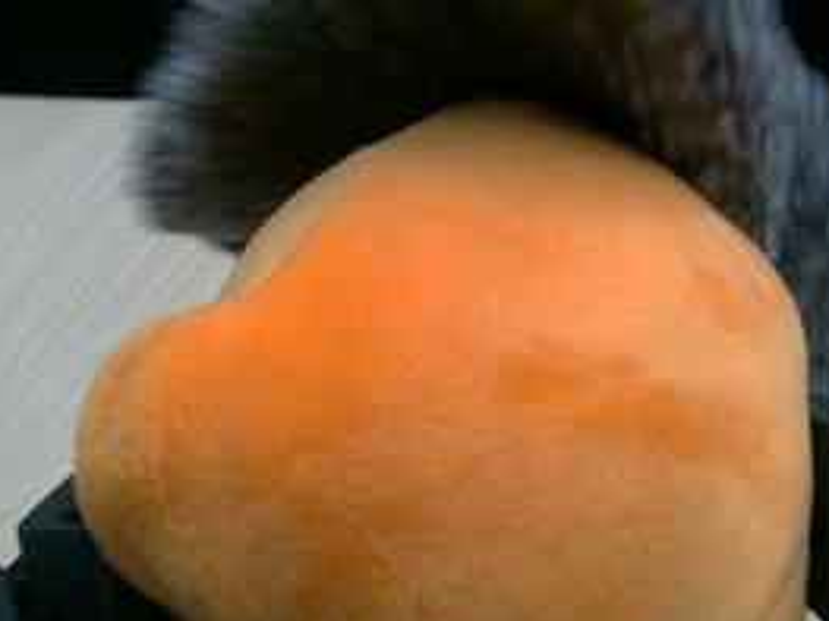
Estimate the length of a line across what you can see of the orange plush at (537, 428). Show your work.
Actual size ≈ 7.1 cm
Endpoints: (80, 428), (805, 428)
Apparent size = 805 - 80 = 725 px
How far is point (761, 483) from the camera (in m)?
0.065
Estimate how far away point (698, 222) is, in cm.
7.3
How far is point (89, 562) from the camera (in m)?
0.069
